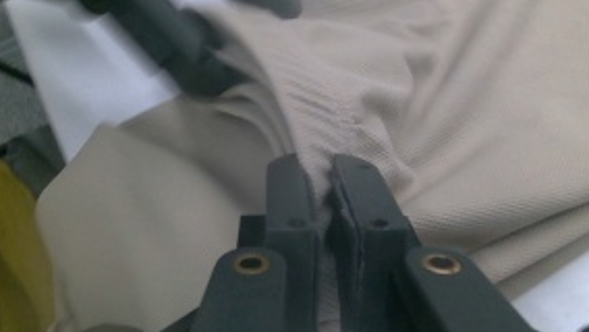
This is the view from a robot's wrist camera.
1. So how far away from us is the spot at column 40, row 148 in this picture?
31.8 centimetres
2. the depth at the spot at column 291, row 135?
12.5 centimetres
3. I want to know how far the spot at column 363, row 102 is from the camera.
15.9 centimetres
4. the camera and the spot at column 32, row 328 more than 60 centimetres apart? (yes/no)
no
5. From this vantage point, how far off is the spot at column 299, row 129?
12.6 centimetres
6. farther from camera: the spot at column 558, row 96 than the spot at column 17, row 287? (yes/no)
no
